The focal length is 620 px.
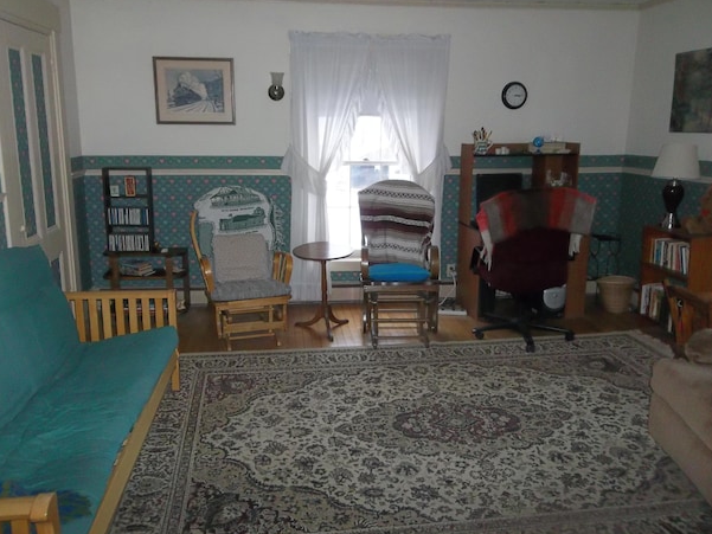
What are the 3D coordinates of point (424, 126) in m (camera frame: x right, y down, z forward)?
(0.61, -1.26, 5.53)

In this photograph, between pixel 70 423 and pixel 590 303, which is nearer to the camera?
pixel 70 423

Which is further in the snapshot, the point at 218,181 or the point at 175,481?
the point at 218,181

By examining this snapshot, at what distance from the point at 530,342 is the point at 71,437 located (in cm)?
324

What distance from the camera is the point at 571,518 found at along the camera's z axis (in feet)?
8.76

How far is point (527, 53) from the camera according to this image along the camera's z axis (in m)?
5.60

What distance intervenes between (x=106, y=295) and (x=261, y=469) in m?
1.45

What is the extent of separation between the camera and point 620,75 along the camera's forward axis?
18.9 ft

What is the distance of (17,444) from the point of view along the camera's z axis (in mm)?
2383

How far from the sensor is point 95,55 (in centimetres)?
516

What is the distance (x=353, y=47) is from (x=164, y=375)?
3300mm

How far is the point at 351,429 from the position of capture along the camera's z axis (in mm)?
3412

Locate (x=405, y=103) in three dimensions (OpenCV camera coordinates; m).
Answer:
(0.44, -1.44, 5.46)

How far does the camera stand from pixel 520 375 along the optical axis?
413 centimetres

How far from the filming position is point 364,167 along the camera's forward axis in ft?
18.7

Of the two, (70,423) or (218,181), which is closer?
(70,423)

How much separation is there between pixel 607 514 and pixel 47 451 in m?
2.30

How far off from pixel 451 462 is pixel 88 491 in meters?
1.73

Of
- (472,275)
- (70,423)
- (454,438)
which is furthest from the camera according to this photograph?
(472,275)

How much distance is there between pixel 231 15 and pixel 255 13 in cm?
20

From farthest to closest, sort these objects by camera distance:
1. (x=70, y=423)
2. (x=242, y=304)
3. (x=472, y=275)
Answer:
(x=472, y=275)
(x=242, y=304)
(x=70, y=423)

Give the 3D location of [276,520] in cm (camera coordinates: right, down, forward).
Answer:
(-34, 107, 263)

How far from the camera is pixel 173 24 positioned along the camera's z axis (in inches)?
204
